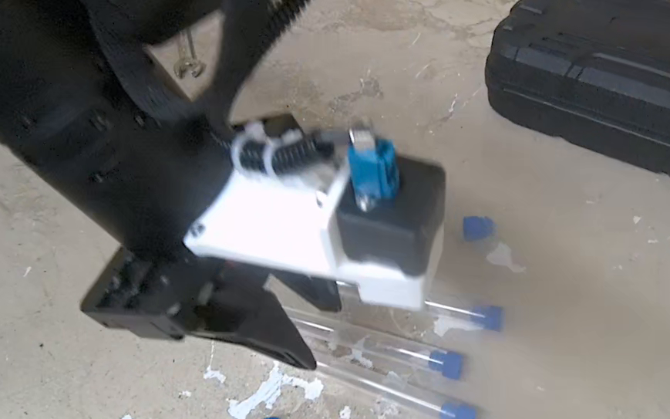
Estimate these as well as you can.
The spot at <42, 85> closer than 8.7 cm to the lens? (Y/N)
N
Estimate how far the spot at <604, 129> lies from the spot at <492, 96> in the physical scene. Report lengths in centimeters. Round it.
10 cm
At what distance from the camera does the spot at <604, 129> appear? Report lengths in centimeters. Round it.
39 cm
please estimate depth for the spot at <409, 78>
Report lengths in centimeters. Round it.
53 cm
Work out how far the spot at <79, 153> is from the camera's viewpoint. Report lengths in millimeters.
198 mm
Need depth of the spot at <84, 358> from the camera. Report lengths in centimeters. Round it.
38 cm
